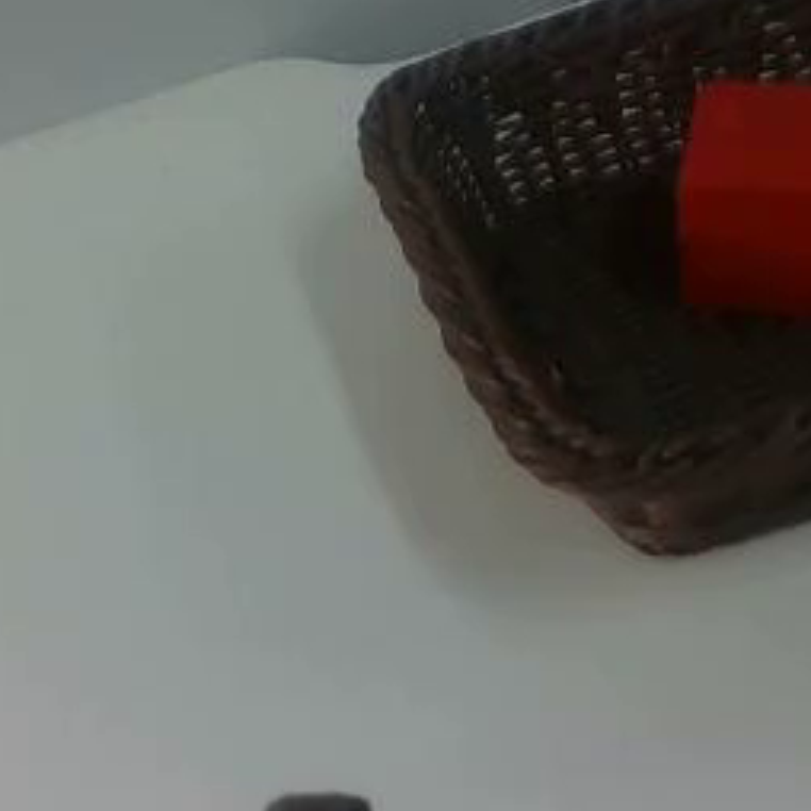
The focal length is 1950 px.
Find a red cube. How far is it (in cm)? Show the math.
Position in the image: (771, 193)
Edge pixels: (761, 310), (777, 84)
Size in the image = sqrt((777 - 761)**2 + (310 - 84)**2) = 227 px
Physical size ~ 6.7 cm
Depth = focal length * physical size / size in the image = 1950 * 6.7 / 227 = 57.6 cm
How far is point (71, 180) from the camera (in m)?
0.713
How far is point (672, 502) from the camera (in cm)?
49.9
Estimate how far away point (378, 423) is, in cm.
61.0
